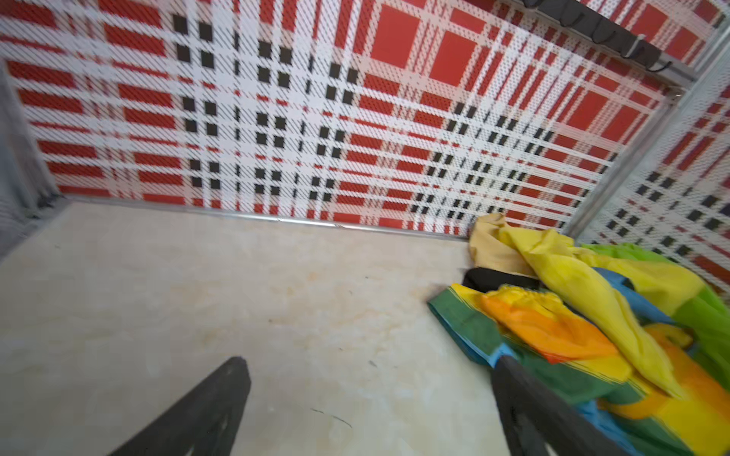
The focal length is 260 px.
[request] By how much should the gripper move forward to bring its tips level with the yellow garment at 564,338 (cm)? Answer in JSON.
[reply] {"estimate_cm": 18.3}
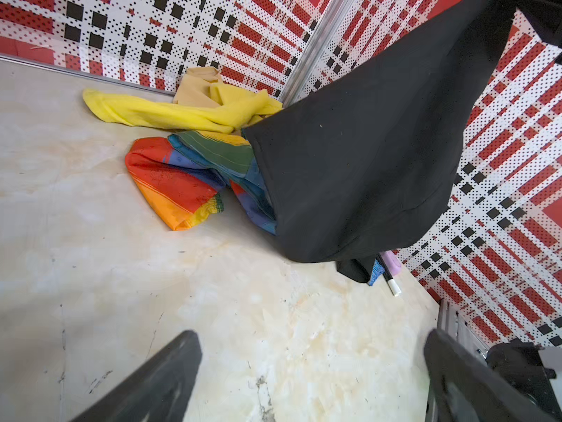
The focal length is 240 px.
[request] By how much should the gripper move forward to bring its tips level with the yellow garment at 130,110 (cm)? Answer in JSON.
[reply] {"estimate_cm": 31.4}
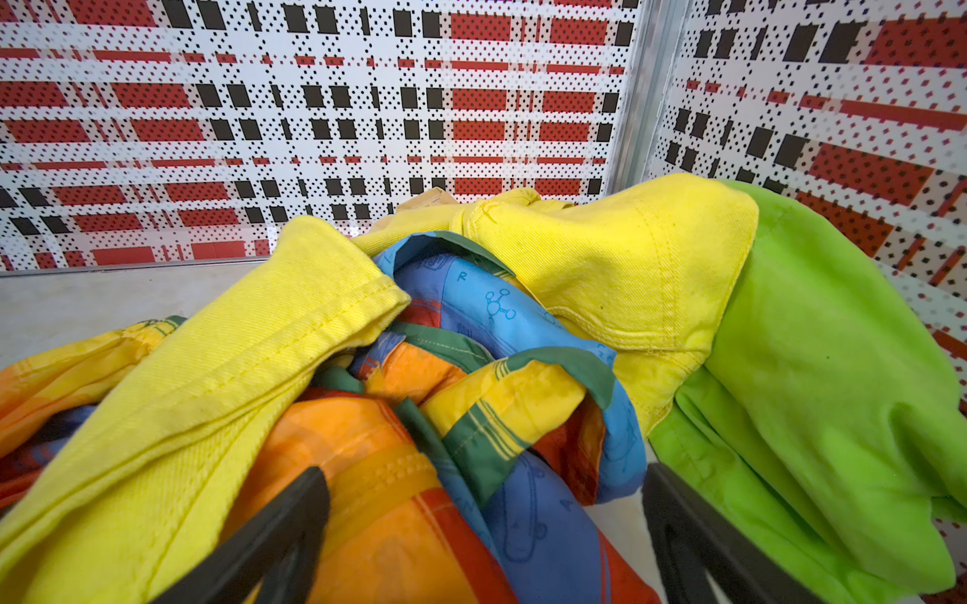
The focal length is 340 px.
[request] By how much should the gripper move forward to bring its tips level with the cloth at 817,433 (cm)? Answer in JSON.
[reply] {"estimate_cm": 4.0}
